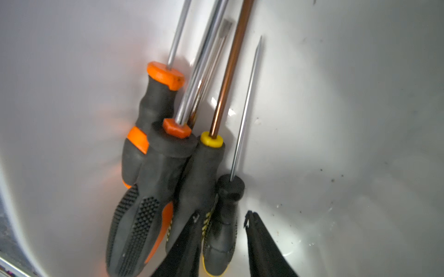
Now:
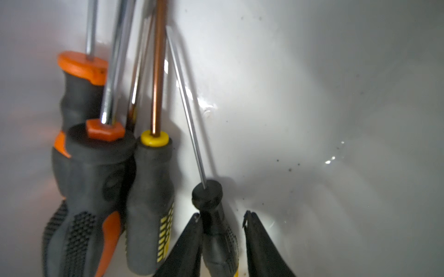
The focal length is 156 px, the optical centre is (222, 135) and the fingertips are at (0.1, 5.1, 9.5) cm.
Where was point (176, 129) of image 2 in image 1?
[229, 133]
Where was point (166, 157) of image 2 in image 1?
[220, 158]
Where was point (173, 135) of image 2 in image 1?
[226, 139]
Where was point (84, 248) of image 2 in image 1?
[147, 229]
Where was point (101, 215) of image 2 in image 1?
[162, 202]
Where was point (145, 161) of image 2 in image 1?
[204, 159]
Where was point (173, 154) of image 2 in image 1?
[223, 156]
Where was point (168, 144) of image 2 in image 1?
[222, 147]
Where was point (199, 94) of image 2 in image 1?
[255, 102]
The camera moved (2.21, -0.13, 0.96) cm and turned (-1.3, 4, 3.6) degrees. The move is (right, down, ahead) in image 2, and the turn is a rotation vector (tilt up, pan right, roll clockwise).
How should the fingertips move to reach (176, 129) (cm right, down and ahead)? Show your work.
Match in image 1: (229, 133)
Lens distortion: small
Without the rotation = (229, 133) rotated by (1.3, -4, -3.6) degrees = (218, 129)
Parallax in x = 218 - 176 = 42 px
Pixels from centre = 218 - 222 = -4 px
Depth = (focal length * move right - pixels from centre * move ahead) / parallax = (156 * 2.21 - (-4) * 0.96) / 42 = (344.76 - (-3.84)) / 42 = 348.6 / 42 = 8.3 cm
Right of the camera = (x - centre x) * depth / focal length = (176 - 222) * 8.3 / 156 = -2.4 cm
Down from the camera = (y - centre y) * depth / focal length = (129 - 135) * 8.3 / 156 = -0.3 cm
Offset = (right, down, depth) - fingertips = (-2.4, -0.3, 8.3) - (0.1, 5.1, 9.5) = (-2.5, -5.4, -1.2) cm
Between the fingers? no
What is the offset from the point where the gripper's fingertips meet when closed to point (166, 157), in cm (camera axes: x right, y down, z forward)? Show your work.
Match in image 1: (220, 158)
Lens distortion: small
Without the rotation = (220, 158) rotated by (1.3, -4, -3.6) degrees = (210, 155)
Parallax in x = 210 - 166 = 44 px
Pixels from centre = 210 - 222 = -12 px
Depth = (focal length * move right - pixels from centre * move ahead) / parallax = (156 * 2.21 - (-12) * 0.96) / 44 = (344.76 - (-11.52)) / 44 = 356.28 / 44 = 8.1 cm
Right of the camera = (x - centre x) * depth / focal length = (166 - 222) * 8.1 / 156 = -2.9 cm
Down from the camera = (y - centre y) * depth / focal length = (157 - 135) * 8.1 / 156 = 1.1 cm
Offset = (right, down, depth) - fingertips = (-2.9, 1.1, 8.1) - (0.1, 5.1, 9.5) = (-3.0, -4.0, -1.4) cm
Between the fingers? no
